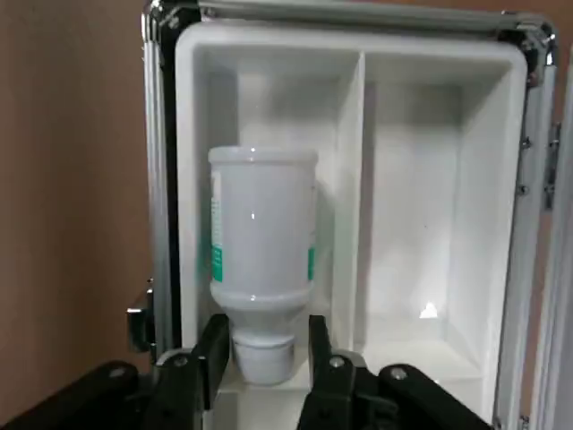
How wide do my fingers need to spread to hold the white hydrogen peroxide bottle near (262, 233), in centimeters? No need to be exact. about 4 cm
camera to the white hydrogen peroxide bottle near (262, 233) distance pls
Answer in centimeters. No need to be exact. about 12 cm
